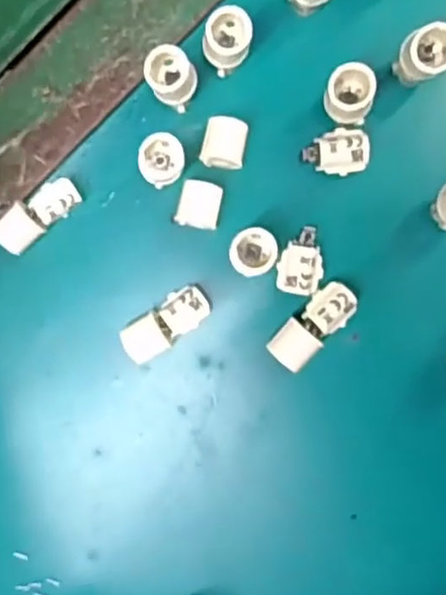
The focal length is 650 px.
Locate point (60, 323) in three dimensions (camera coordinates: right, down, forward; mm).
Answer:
(-83, 13, 326)

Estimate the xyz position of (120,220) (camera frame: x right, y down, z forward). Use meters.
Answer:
(-0.051, -0.038, 0.323)

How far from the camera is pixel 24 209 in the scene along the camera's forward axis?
30.7 centimetres

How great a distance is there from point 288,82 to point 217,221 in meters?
0.076

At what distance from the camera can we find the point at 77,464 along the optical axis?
32.4 centimetres

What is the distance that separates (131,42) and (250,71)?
0.059 meters

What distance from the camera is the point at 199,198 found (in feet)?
1.002

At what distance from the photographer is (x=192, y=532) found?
0.321 metres

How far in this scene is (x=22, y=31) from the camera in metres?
0.327

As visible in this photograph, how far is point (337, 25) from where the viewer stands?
316mm

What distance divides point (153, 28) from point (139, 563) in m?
0.263

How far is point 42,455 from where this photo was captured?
32.7 cm

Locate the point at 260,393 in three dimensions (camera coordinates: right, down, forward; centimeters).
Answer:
(1.7, 4.7, 31.7)

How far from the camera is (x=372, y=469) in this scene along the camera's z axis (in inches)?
12.71

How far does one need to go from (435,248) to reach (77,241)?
0.563ft

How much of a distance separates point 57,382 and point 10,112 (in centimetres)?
13.6

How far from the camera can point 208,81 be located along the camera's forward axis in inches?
12.43

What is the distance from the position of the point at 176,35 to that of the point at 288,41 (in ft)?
0.173
